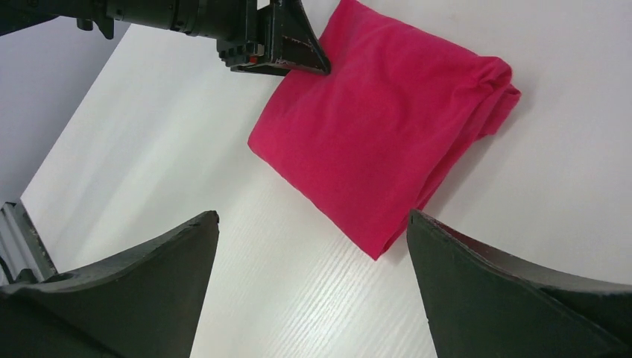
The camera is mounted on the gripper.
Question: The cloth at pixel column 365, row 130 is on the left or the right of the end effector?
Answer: Right.

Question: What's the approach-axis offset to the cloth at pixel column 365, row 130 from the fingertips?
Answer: Approx. 14.8 centimetres.

